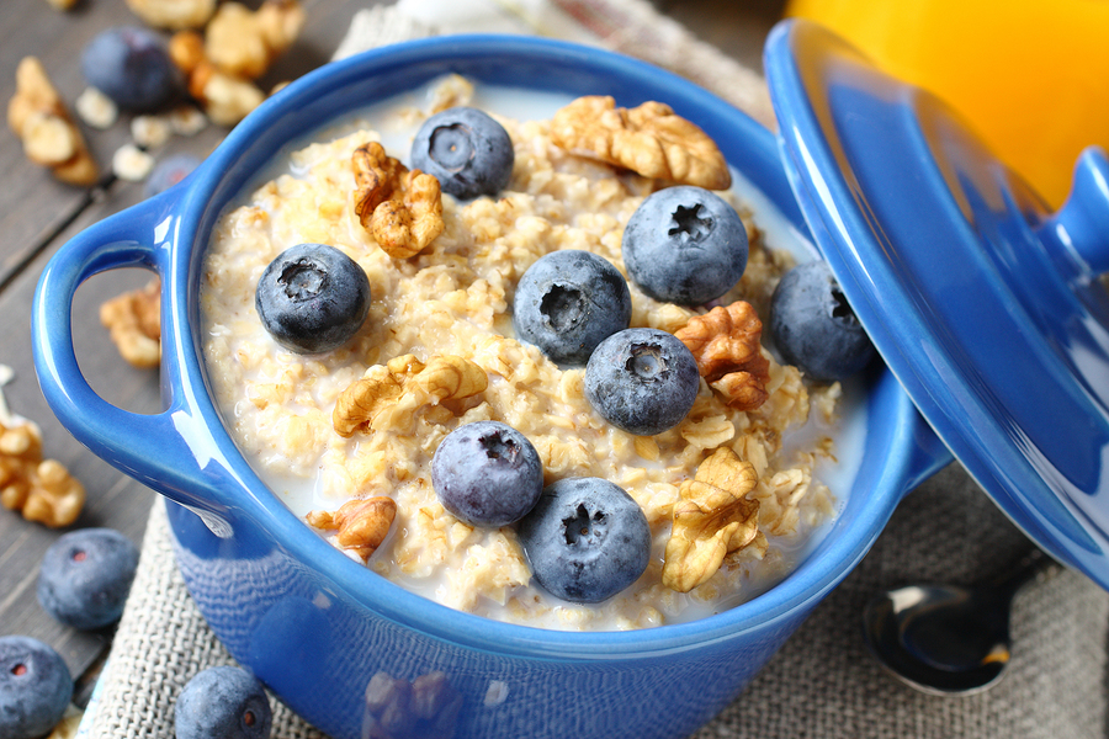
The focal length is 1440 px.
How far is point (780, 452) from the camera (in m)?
0.201
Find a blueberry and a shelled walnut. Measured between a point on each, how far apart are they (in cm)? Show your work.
Blueberry: at (585, 540), depth ≈ 17.7 cm
Shelled walnut: at (48, 127), depth ≈ 25.6 cm
Difference in the image plane ≈ 11.4 cm
Depth difference = 25.6 - 17.7 = 7.9 cm
Total distance = √(difference in the image plane² + depth difference²) = √(11.4² + 7.9²) = 13.9 cm
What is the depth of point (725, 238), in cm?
19.7
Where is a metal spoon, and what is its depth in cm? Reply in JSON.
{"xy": [949, 631], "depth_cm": 23.7}
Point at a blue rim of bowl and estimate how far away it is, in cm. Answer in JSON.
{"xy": [425, 609], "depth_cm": 16.8}
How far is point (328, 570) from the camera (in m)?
0.170
